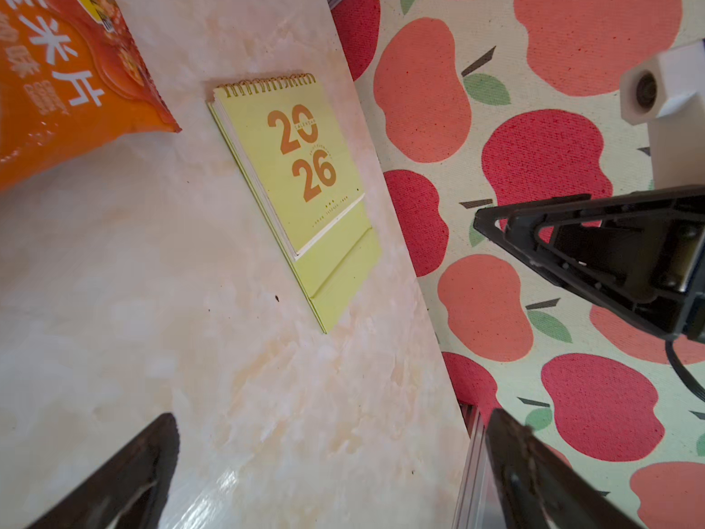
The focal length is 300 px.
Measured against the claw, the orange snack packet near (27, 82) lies left.
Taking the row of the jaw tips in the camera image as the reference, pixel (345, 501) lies below it.
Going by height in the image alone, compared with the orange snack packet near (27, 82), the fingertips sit lower.
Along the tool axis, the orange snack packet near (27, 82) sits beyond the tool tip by 76 mm.
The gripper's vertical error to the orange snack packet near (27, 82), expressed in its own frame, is 90 mm up.
